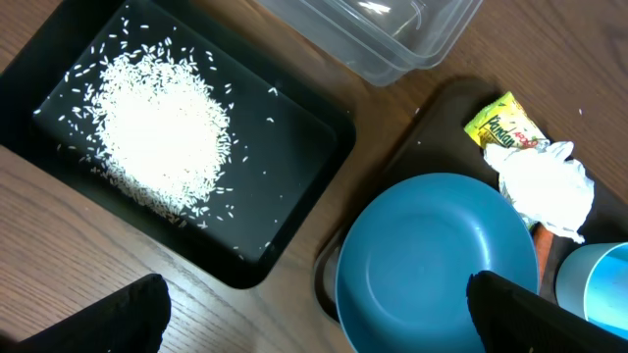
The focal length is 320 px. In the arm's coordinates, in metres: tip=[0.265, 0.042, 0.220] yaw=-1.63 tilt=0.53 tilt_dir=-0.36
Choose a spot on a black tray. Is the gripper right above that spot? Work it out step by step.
Black tray: at (297, 147)
Spot straight below the gripper: (276, 221)
Gap right in the image ≈ 0.021 m
Gap up in the image ≈ 0.074 m
Image right, in the arm's axes = (cos(yaw), sin(yaw)) = (cos(-1.63), sin(-1.63)) = (-0.059, -0.998)
Image up, in the arm's axes = (-sin(yaw), cos(yaw)) = (0.998, -0.059)
Move = gap right * image right + gap up * image up = 0.021 * (-0.059, -0.998) + 0.074 * (0.998, -0.059) = (0.073, -0.025) m
New position = tip + move = (0.265, 0.042) + (0.073, -0.025) = (0.338, 0.017) m
Distance to move = sqrt(0.073^2 + (-0.025)^2) = 0.077 m
Lined up (within 0.02 m)? 0.077 >= 0.02, so no
